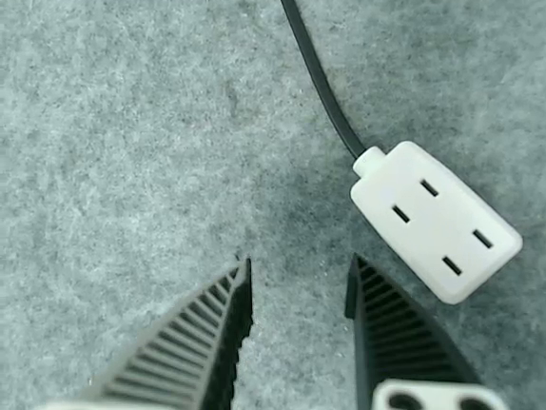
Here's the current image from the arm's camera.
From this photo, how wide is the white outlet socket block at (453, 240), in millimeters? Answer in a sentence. The white outlet socket block at (453, 240) measures 29 millimeters across.
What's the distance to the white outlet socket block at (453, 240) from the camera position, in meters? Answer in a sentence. The white outlet socket block at (453, 240) lies at roughly 0.129 meters from the camera.
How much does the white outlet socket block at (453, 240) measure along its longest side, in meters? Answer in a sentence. The maximum extent of the white outlet socket block at (453, 240) is roughly 0.054 meters.
